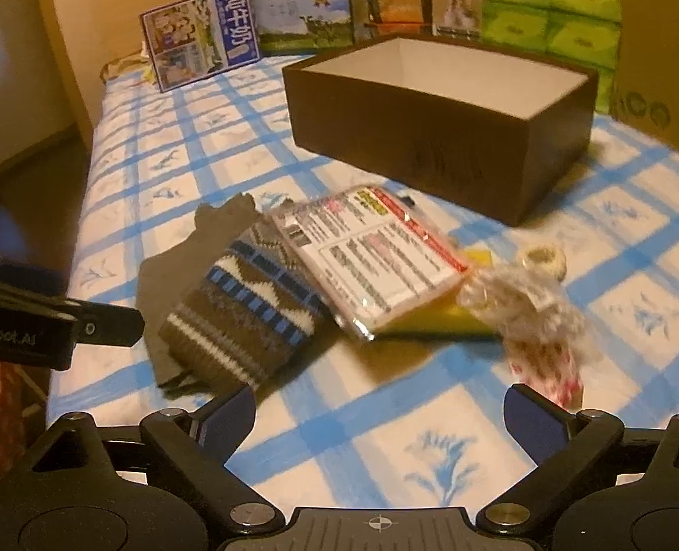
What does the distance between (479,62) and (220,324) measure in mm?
519

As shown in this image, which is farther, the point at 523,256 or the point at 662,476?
the point at 523,256

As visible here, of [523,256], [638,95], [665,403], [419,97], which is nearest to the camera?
[665,403]

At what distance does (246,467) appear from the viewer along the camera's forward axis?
263 mm

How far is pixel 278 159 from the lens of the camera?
1.878 ft

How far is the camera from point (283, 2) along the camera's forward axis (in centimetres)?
93.8

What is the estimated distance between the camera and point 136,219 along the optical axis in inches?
20.28

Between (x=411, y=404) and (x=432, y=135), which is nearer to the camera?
(x=411, y=404)

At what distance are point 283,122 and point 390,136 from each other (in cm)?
28.0

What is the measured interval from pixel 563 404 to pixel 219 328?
24.3 cm

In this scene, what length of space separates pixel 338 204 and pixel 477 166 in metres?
0.14

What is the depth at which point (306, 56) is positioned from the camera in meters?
1.00

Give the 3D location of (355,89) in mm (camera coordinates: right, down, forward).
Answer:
(14, -205, 449)

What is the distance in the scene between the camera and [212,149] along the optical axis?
0.63 meters

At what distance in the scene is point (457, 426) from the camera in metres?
0.26

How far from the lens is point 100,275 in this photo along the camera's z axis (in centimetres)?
44.1

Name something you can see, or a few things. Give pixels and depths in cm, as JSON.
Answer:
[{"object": "tape roll", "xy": [541, 257], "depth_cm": 35.9}, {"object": "open dark brown box", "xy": [438, 127], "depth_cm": 39.9}, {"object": "yellow sponge", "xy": [438, 324], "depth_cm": 30.5}, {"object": "flat grey knit cloth", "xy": [170, 278], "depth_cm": 37.4}, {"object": "red-and-white packet", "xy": [546, 365], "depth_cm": 28.5}]

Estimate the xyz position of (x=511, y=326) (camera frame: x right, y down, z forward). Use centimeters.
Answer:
(11.4, 3.4, 27.4)
